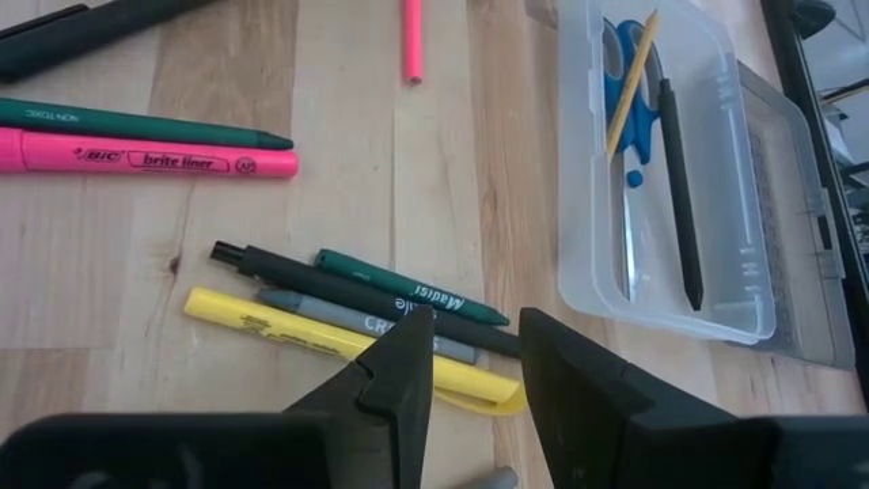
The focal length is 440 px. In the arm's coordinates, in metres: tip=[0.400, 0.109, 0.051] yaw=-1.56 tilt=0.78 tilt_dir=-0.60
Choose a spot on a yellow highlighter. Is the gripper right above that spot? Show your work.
Yellow highlighter: pixel (341, 345)
Where the gripper would land: (374, 336)
Offset right in the image ≈ -0.015 m
Offset up in the image ≈ -0.004 m
Image right, in the arm's axes = (cos(yaw), sin(yaw)) = (cos(-1.56), sin(-1.56)) = (0.011, -1.000)
Image up, in the arm's axes = (-sin(yaw), cos(yaw)) = (1.000, 0.011)
Move = offset right · image right + offset up · image up = -0.015 · (0.011, -1.000) + (-0.004) · (1.000, 0.011) = (-0.004, 0.015) m
Goal = tip + move = (0.400, 0.109) + (-0.004, 0.015) = (0.396, 0.124) m
Length of the move = √((-0.004)² + 0.015²) = 0.016 m
Lined up (within 0.02 m)? 0.016 < 0.02, so yes
